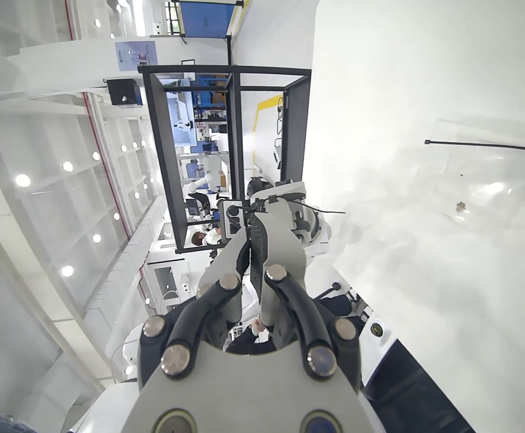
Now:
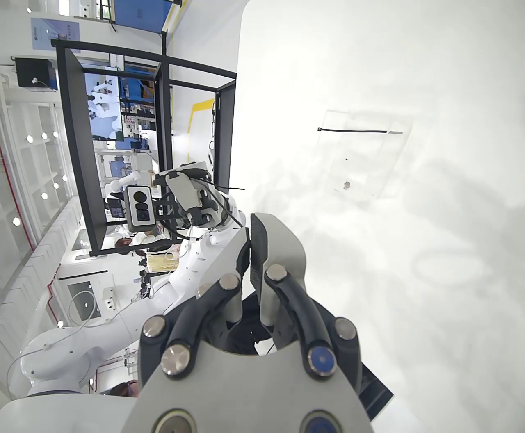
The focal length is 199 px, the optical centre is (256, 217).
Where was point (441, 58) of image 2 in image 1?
out of view
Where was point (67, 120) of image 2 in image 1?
[155, 134]
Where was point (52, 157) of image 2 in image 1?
[142, 163]
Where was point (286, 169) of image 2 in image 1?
[374, 180]
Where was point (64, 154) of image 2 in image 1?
[150, 160]
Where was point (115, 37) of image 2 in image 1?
[186, 49]
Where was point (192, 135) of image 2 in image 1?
[257, 134]
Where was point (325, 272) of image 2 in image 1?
[424, 301]
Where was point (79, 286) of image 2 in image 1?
[162, 270]
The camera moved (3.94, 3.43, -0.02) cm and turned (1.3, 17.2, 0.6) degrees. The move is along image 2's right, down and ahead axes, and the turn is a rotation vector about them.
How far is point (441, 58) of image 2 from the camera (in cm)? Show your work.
In image 1: out of view, so can't triangulate
Depth by eye ≈ 17.1 cm
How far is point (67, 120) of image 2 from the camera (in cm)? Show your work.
In image 1: (155, 134)
Lens distortion: too large to triangulate
Depth by eye ≈ 63.3 cm
